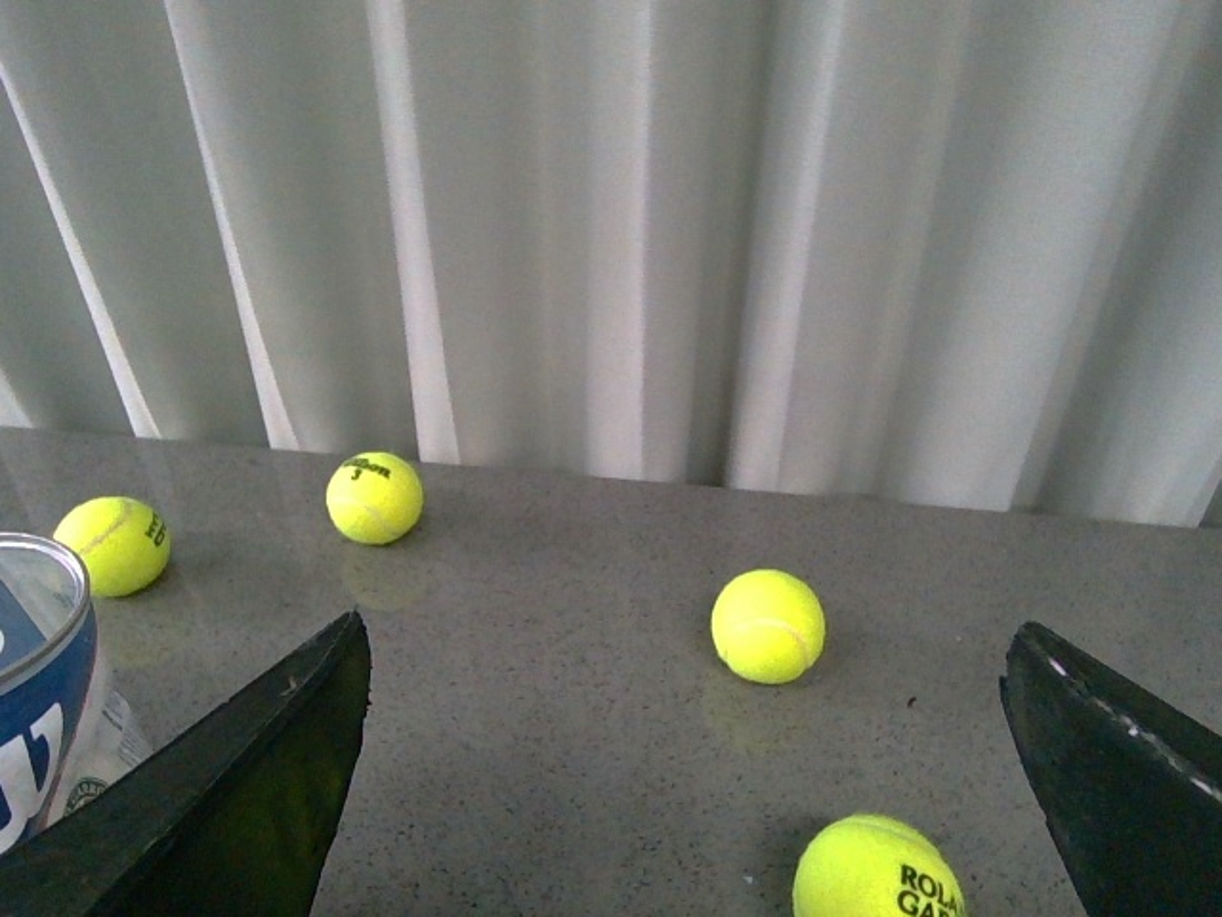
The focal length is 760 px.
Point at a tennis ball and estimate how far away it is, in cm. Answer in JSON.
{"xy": [770, 629], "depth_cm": 44.2}
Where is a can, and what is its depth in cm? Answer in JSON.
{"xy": [65, 639], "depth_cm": 22.5}
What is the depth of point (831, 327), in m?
0.584
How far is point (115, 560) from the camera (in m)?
0.500
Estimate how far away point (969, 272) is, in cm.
56.7
